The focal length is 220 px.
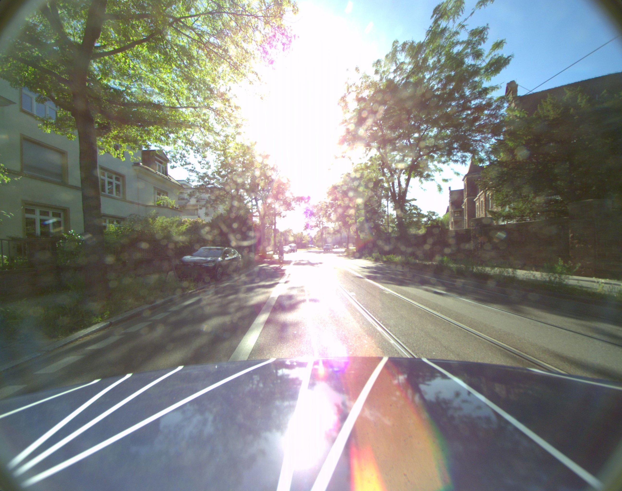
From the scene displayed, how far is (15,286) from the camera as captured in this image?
6269 mm

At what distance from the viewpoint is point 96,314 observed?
4.95 metres

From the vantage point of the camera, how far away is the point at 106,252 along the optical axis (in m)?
12.1

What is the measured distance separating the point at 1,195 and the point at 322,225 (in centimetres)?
6575

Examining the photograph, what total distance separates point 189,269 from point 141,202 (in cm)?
1310

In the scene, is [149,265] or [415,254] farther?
[415,254]

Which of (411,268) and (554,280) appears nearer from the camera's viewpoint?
(554,280)

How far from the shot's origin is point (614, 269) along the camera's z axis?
7267mm

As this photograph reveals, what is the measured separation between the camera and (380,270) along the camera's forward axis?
14.1m

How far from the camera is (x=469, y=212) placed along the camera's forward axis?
55.3 m

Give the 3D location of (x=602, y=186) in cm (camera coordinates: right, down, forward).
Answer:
(1502, -316, 1131)

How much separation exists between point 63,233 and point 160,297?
10890mm

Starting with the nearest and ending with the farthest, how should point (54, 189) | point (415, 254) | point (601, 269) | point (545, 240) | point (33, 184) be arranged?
point (601, 269) → point (545, 240) → point (33, 184) → point (54, 189) → point (415, 254)

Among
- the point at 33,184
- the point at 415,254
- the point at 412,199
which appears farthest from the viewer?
the point at 412,199

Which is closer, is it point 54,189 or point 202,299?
point 202,299

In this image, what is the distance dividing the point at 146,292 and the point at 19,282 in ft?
11.3

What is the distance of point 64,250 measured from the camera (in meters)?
7.77

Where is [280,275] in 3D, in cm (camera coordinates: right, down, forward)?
(-179, 156, 1227)

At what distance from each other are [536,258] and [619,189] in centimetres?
593

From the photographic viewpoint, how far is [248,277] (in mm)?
12316

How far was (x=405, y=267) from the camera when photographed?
14.5m

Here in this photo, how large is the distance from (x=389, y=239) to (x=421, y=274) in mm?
14423

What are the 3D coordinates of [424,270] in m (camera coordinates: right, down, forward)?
(6.38, 1.29, 12.41)
